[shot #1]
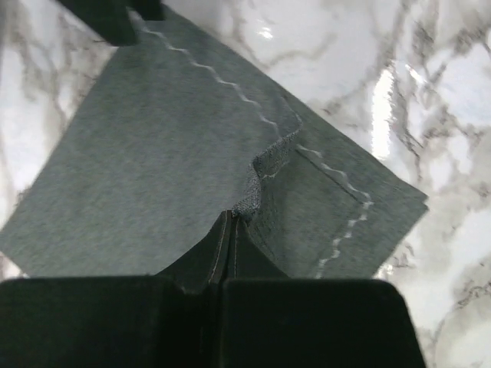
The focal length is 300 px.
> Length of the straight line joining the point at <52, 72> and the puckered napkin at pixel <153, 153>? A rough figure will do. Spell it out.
one hundred twenty millimetres
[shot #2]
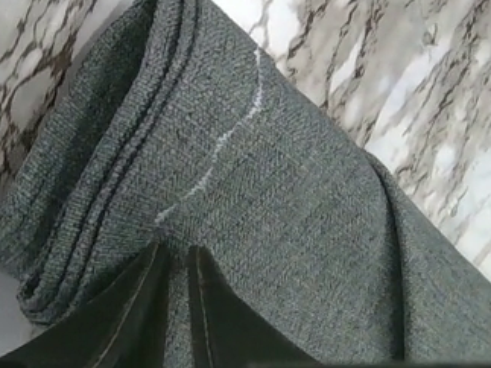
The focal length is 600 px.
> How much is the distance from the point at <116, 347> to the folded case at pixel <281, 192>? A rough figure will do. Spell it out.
seventy-nine millimetres
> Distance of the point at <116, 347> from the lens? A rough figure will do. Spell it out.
eighty-four millimetres
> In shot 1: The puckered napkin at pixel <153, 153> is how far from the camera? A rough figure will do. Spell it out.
two hundred forty millimetres
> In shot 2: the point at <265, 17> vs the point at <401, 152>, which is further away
the point at <401, 152>
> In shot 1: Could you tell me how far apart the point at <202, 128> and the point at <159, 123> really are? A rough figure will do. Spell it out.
thirty-seven millimetres
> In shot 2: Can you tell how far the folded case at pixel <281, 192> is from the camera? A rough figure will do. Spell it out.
one hundred fifty-five millimetres
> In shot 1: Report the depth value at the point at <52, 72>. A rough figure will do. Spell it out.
two hundred fifty-six millimetres
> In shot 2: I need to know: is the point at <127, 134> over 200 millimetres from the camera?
nope
